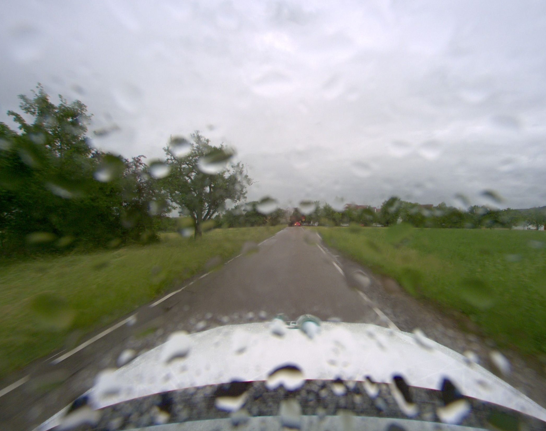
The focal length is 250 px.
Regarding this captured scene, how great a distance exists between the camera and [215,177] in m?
17.1

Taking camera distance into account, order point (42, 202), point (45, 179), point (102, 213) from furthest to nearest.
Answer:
point (102, 213)
point (45, 179)
point (42, 202)

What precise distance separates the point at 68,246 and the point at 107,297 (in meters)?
11.6

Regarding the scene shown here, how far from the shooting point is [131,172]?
20.1 meters

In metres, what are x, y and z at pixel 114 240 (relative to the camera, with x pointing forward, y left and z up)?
(18.73, 10.95, -1.78)

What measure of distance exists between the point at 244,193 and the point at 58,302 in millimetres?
15939

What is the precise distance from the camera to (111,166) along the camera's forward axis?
49.6ft

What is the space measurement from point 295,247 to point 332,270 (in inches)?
290

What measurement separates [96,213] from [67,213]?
1683mm

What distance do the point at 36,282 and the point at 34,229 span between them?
9077mm

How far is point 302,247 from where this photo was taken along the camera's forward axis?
16.0 metres

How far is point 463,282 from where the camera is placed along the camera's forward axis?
4.65m

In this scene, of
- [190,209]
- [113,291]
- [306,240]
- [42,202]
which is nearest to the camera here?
[113,291]

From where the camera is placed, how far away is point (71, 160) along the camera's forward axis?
14617 millimetres

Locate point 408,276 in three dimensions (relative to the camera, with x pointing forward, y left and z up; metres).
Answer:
(5.59, -3.16, -1.40)

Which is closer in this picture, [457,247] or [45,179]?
[457,247]

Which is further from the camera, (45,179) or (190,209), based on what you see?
(190,209)

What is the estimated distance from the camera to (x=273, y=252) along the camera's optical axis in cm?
1326

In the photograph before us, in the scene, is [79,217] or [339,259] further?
[79,217]

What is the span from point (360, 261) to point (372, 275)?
2.33 metres

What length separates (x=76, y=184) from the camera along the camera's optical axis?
46.7ft

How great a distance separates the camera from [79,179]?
51.8 ft

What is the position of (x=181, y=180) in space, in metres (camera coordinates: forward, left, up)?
(17.38, 5.90, 2.25)
